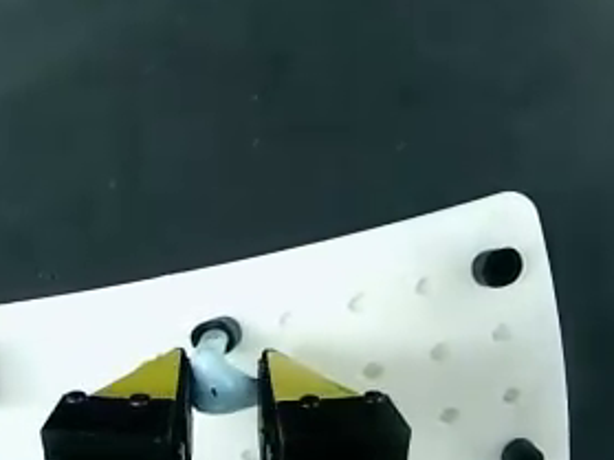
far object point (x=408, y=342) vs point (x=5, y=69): Point (x=5, y=69)
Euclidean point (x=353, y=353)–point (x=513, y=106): 4 in
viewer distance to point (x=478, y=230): 5 in
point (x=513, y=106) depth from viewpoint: 5 in
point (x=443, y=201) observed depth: 5 in
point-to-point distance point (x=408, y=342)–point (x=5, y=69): 7 in
